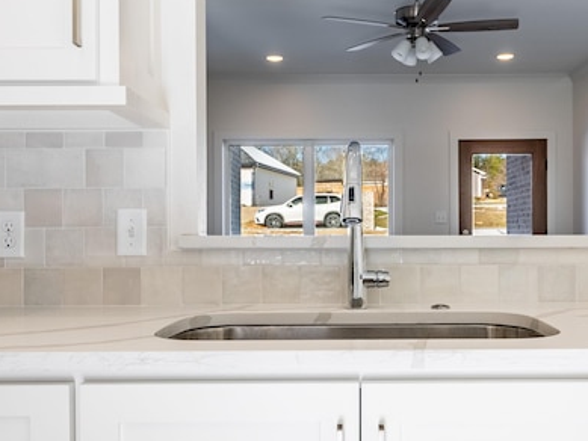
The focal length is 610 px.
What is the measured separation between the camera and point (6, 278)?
153 centimetres

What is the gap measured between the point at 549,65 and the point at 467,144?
1.09 m

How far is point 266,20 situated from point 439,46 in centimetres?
136

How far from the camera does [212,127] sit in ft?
21.4

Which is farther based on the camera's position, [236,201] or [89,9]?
[236,201]

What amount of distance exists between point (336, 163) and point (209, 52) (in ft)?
5.70

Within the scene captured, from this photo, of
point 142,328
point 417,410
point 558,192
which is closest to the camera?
point 417,410

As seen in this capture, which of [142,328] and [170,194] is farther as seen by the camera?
[170,194]

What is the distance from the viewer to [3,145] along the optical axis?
1537 mm

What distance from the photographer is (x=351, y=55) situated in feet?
18.3

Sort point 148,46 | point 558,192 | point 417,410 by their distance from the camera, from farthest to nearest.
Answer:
1. point 558,192
2. point 148,46
3. point 417,410

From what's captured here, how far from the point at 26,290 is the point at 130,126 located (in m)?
0.47

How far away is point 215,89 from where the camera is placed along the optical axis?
258 inches

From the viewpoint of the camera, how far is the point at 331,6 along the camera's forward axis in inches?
174

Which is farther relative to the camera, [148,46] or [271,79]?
[271,79]

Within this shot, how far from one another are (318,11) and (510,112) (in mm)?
2741

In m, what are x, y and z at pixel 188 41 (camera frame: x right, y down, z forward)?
(-0.25, -0.43, 1.52)

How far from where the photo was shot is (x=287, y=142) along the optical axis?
6505mm

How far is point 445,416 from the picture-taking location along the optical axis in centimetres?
90

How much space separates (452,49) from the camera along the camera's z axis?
4.23 m

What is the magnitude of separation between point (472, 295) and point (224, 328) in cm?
60

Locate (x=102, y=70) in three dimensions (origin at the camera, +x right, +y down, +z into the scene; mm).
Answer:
(-355, -280, 1193)

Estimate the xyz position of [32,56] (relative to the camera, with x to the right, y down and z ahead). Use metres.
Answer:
(-0.48, -0.30, 1.20)
